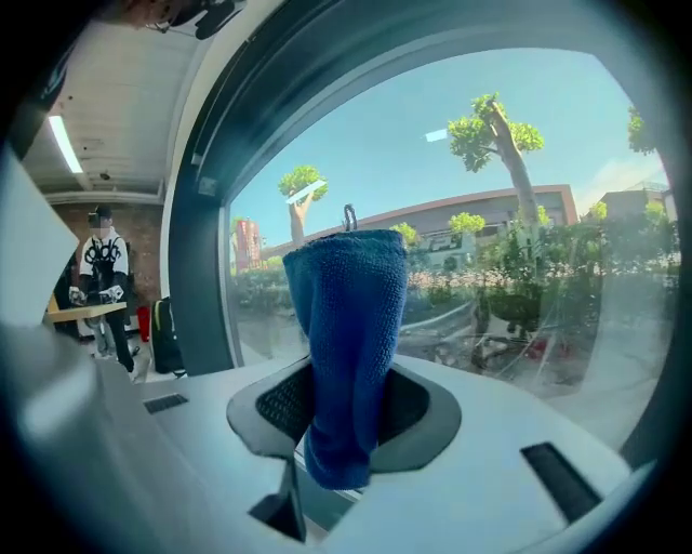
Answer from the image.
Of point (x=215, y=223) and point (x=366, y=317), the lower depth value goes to point (x=366, y=317).
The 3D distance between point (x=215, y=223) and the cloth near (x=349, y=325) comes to 43.7 centimetres.
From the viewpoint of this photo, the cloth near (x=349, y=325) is 7.2 centimetres away.
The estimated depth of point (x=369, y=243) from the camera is 7.6 centimetres.
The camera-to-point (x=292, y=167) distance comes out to 21.1 centimetres.
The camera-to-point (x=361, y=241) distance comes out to 7.7 centimetres.
